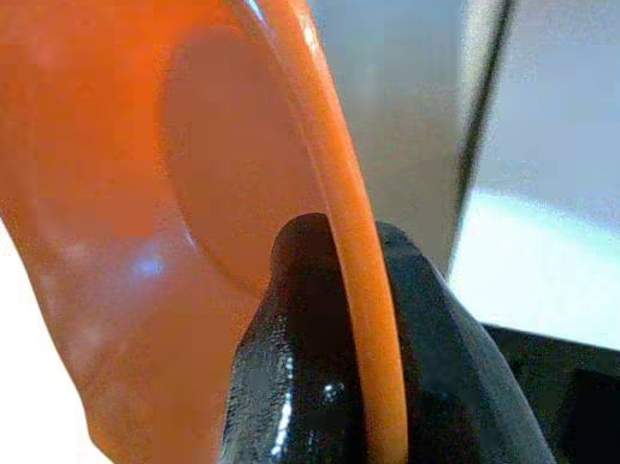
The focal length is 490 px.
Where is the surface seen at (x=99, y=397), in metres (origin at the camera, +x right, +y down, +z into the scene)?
(-0.085, 0.066, 0.196)

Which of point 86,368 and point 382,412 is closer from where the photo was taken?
point 382,412

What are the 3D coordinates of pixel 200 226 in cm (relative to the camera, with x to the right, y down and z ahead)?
(-3.8, -0.2, 17.0)

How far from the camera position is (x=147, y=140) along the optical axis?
0.166m

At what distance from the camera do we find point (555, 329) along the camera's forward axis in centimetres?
19.1

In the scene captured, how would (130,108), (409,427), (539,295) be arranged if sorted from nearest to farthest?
(409,427) < (130,108) < (539,295)

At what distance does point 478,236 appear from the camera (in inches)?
9.64

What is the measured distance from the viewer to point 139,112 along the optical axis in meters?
0.161

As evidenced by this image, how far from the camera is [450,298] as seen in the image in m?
0.068

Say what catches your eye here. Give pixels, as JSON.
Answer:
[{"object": "plate", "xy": [102, 168]}]

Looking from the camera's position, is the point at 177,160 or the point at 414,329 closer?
the point at 414,329

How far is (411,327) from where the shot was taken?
0.061 meters

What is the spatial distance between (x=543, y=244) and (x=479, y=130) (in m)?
0.124

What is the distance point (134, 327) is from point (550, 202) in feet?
0.706

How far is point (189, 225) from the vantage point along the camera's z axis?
17.4 centimetres

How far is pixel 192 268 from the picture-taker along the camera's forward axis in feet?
0.584

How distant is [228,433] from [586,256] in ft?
0.699

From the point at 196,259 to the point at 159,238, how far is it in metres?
0.018
